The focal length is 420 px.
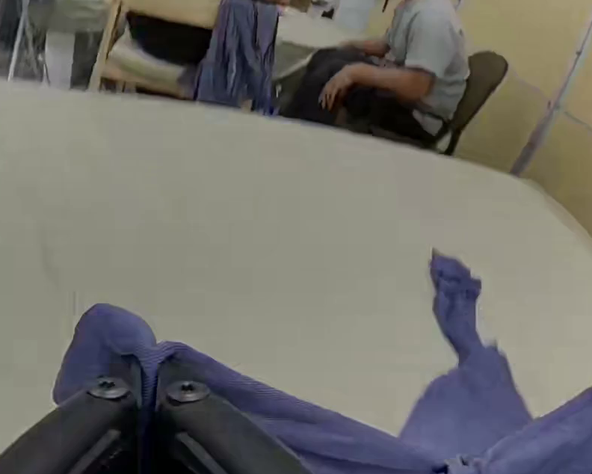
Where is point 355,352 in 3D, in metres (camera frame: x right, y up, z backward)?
(0.080, -0.146, -0.540)

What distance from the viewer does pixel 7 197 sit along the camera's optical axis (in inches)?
19.19

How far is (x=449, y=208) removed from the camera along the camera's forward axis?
3.229 feet

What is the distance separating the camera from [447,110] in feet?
5.027

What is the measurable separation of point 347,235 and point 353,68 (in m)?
0.903

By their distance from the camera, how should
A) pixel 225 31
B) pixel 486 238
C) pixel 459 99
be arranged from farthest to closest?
pixel 459 99, pixel 225 31, pixel 486 238

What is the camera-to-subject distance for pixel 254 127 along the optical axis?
0.940 metres

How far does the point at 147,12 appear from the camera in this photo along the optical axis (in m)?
1.012

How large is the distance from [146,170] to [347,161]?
48.6 centimetres

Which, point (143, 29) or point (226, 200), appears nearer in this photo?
point (226, 200)

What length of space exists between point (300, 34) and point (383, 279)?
1782 millimetres

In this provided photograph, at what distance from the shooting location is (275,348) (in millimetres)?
496

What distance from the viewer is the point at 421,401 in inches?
20.31

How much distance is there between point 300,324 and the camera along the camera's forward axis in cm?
54.1

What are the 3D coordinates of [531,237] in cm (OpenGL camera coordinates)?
(63.1, -2.1, -105.2)

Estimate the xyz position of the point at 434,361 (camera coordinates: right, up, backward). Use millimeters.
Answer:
(201, -174, -582)

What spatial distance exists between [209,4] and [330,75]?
59.2 cm

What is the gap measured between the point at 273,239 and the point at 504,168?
5.855ft

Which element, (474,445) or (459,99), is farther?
(459,99)

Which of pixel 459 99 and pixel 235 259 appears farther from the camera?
pixel 459 99

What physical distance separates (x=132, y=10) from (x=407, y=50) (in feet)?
3.045

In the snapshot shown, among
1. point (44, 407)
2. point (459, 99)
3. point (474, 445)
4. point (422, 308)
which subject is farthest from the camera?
point (459, 99)

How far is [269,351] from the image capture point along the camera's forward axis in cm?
49.1
